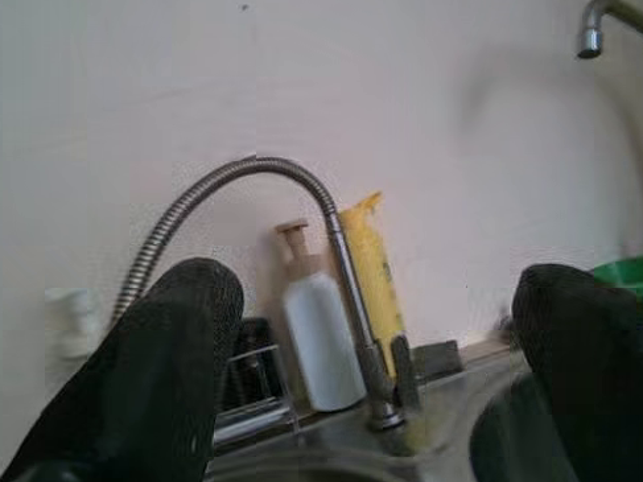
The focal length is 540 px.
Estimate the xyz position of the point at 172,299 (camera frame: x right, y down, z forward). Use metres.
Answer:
(-0.022, 0.009, 0.083)

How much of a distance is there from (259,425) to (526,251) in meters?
0.362

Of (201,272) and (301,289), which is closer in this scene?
(201,272)

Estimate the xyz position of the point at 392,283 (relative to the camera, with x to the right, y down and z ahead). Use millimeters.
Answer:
(78, 47, 599)

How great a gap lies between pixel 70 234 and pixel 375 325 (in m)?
0.313

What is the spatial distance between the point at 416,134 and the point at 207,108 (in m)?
0.230

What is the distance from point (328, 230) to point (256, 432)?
0.695 ft

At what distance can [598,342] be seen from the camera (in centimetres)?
7.4

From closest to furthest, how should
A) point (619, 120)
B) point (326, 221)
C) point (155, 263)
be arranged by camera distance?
point (155, 263) < point (326, 221) < point (619, 120)

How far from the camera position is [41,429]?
0.224ft

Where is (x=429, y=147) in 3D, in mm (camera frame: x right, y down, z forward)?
(123, -106, 610)

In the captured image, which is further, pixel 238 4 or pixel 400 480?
pixel 238 4

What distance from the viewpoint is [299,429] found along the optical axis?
526 mm

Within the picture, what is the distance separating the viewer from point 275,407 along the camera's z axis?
1.746 ft

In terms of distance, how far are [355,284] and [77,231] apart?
0.923 ft

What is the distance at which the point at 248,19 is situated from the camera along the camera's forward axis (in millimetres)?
575

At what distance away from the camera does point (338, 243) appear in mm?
479

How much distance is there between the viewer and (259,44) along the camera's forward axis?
57.7 cm

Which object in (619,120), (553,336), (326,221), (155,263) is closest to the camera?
(553,336)

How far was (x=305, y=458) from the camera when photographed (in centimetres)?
47.3

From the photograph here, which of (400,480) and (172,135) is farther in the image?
(172,135)

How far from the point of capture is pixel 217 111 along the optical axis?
56.8cm

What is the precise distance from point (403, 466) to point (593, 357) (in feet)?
1.229
